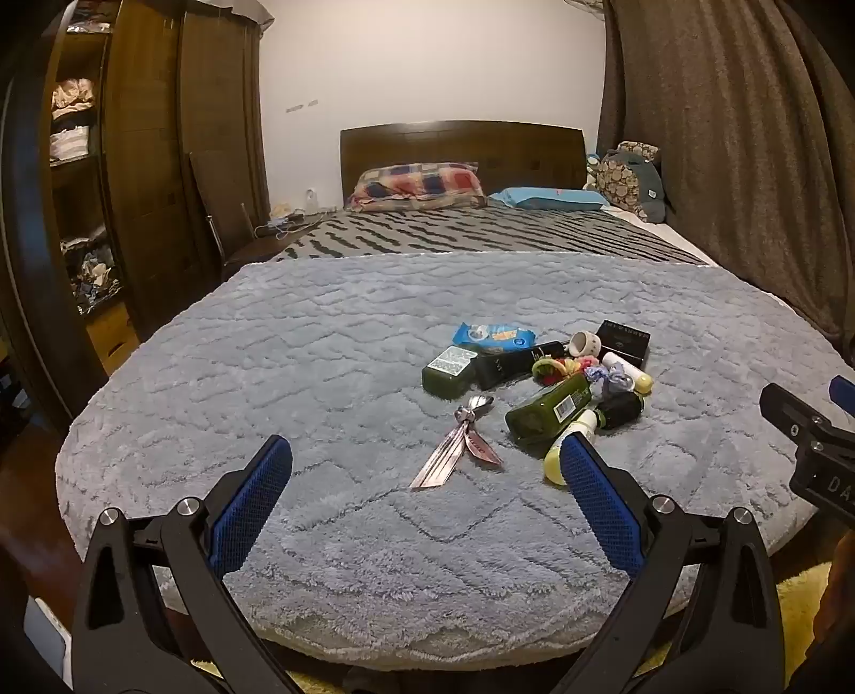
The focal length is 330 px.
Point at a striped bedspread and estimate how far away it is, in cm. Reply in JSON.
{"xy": [503, 227], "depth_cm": 105.7}
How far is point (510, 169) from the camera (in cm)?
167.3
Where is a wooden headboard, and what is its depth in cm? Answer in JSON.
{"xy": [512, 152], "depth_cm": 163.2}
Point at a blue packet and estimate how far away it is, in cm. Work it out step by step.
Pixel: (485, 338)
Opposite edges: (454, 337), (534, 340)
Size in the image = sqrt((534 - 454)^2 + (340 - 337)^2) = 80 px
Actual size: about 9.9 cm
Distance = focal length * actual size / size in the image = 330 * 9.9 / 80 = 40.8 cm
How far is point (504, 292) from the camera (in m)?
0.547
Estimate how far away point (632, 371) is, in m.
0.301
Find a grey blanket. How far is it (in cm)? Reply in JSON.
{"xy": [488, 569], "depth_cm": 17.5}
